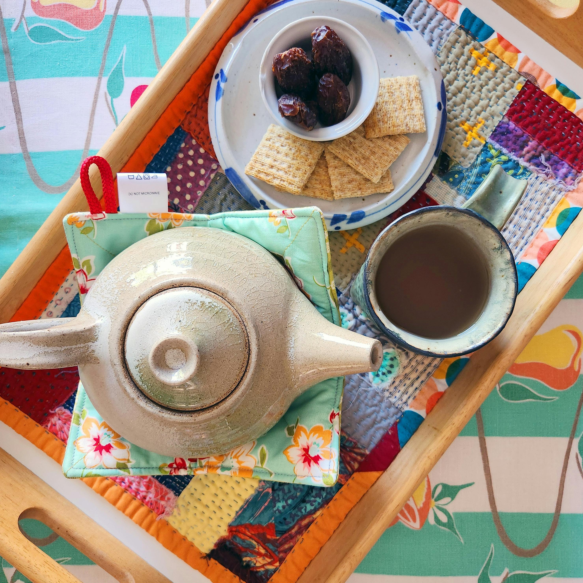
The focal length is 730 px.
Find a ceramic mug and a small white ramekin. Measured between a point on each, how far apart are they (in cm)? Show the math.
Ceramic mug: pixel (485, 239), depth ≈ 50.0 cm
Small white ramekin: pixel (355, 86), depth ≈ 55.0 cm
Offset across the image ≈ 14.5 cm
Depth offset = 55.0 - 50.0 = 5.0 cm
Distance = sqrt(offset across the image^2 + depth offset^2) = sqrt(14.5^2 + 5.0^2) = 15.3 cm
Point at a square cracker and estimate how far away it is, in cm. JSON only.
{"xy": [284, 159], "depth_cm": 54.8}
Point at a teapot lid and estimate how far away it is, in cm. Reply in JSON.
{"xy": [186, 348], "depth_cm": 38.3}
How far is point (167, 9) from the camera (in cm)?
65.6
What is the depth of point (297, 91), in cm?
53.6
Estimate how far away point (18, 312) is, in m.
0.55
